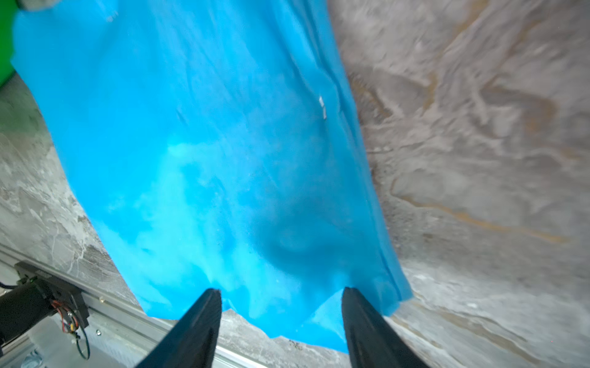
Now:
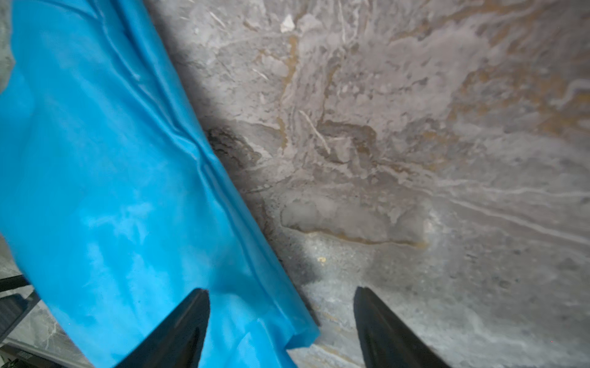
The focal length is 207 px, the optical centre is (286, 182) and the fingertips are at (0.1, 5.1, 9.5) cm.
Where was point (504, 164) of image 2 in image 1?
out of view
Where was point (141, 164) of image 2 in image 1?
[261, 96]
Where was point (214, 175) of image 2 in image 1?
[348, 124]
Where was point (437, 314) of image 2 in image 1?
[543, 309]
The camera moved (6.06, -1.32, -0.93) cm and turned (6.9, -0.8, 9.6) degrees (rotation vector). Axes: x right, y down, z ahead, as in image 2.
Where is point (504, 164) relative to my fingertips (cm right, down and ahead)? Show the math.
Same point in image 1: out of view, so can't triangulate
Estimated depth ≈ 7.9 cm
Right of the camera = (x − centre x) × depth / focal length = (504 − 286) × 7.9 / 207 = 8.3 cm
Down from the camera = (y − centre y) × depth / focal length = (164 − 182) × 7.9 / 207 = -0.7 cm
From the fingertips = (right, down, depth) − fingertips = (8.3, -0.7, 7.9) − (0.1, 5.1, 9.5) = (8.2, -5.8, -1.6) cm
Is that point where the fingertips would close? no
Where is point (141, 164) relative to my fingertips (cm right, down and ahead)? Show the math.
Same point in image 1: (261, 96)
Lens distortion: small
With the camera's turn undone = (261, 96) rotated by (-6.9, 0.8, -9.6) degrees = (253, 129)
Parallax in x = 253 − 141 = 112 px
Pixels from centre = 253 − 286 = -33 px
Depth = (focal length × move right − pixels from centre × move ahead) / parallax = (207 × 6.06 − (-33) × (-0.93)) / 112 = (1254.42 − 30.69) / 112 = 1223.73 / 112 = 10.9 cm
Right of the camera = (x − centre x) × depth / focal length = (141 − 286) × 10.9 / 207 = -7.6 cm
Down from the camera = (y − centre y) × depth / focal length = (164 − 182) × 10.9 / 207 = -0.9 cm
From the fingertips = (right, down, depth) − fingertips = (-7.6, -0.9, 10.9) − (0.1, 5.1, 9.5) = (-7.7, -6.0, 1.4) cm
Is that point where the fingertips would close? no
